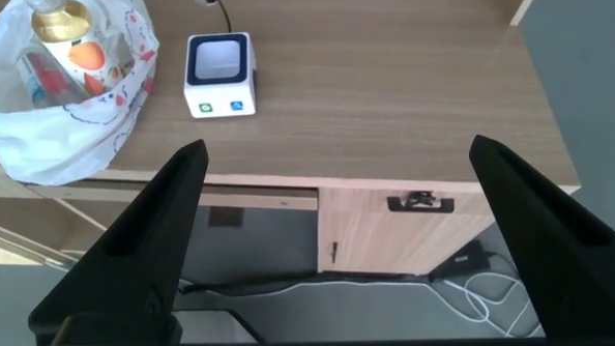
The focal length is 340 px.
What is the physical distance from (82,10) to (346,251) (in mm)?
702

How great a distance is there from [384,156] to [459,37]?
0.315 m

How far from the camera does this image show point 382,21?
2.105 ft

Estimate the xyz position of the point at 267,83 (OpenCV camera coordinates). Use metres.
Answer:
(-0.066, -0.149, 0.558)

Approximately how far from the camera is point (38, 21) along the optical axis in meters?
0.407

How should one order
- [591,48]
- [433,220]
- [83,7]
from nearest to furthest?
[83,7] → [433,220] → [591,48]

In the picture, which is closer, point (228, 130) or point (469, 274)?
point (228, 130)

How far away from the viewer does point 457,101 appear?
545 millimetres

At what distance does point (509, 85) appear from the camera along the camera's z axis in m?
0.566

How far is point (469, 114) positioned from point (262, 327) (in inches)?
33.50

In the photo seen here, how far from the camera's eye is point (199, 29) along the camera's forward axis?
625 millimetres

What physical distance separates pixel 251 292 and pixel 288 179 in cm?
72.1

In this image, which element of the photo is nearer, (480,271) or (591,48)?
(480,271)

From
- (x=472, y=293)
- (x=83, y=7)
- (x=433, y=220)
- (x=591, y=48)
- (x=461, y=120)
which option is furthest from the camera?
(x=591, y=48)

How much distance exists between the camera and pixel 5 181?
1.836 ft

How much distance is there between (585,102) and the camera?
5.068 feet

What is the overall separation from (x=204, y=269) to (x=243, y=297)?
0.161 metres

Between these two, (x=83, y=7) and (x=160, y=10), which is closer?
(x=83, y=7)

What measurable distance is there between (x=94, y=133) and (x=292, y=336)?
0.839m

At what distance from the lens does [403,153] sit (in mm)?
494

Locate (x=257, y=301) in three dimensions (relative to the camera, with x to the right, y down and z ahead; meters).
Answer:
(-0.156, 0.404, 1.065)

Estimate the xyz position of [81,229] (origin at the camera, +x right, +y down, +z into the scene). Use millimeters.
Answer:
(-702, 175, 1049)

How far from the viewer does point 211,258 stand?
3.700ft
